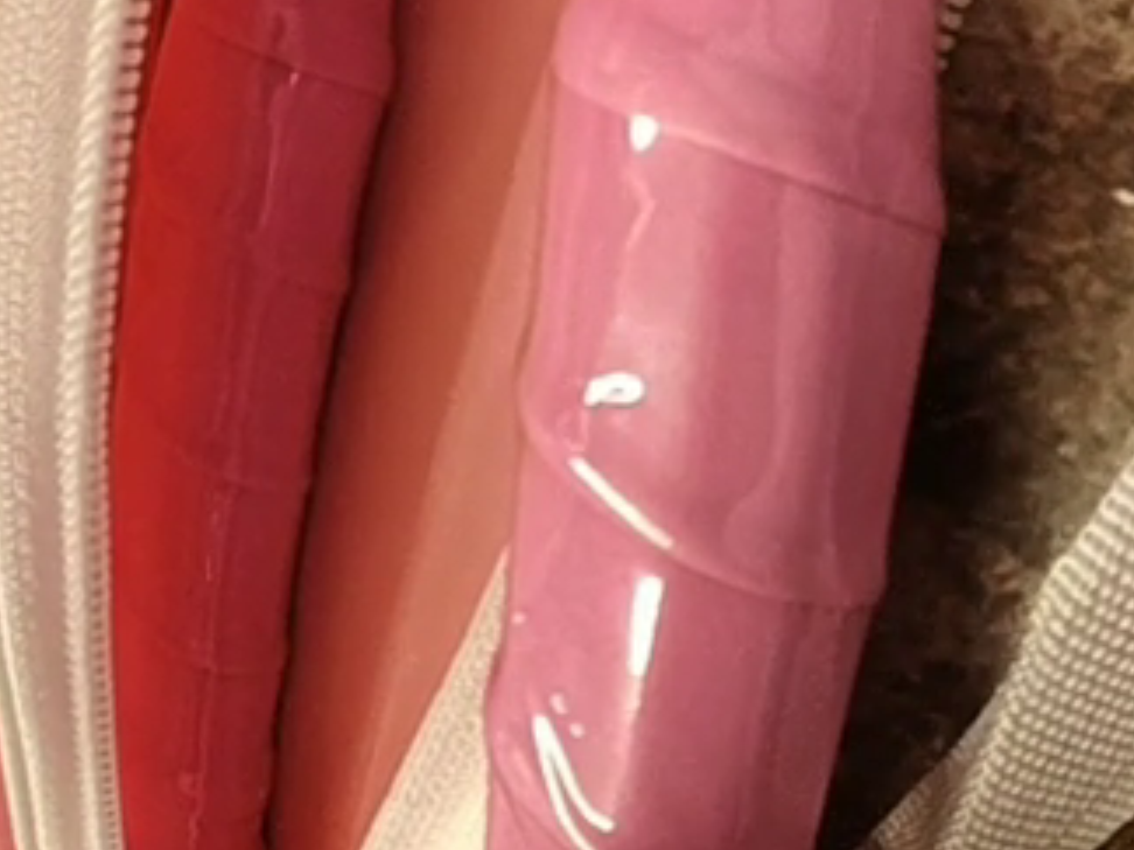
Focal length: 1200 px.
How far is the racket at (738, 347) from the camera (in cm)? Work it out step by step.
Real span: about 2.4 cm
Opposite edges: (531, 327), (918, 365)
Apparent span = sqrt((918 - 531)^2 + (365 - 327)^2) = 389 px
Distance = focal length * real span / apparent span = 1200 * 2.4 / 389 = 7.4 cm
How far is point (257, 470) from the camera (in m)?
0.12
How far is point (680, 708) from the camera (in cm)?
7.2
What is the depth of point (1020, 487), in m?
0.08
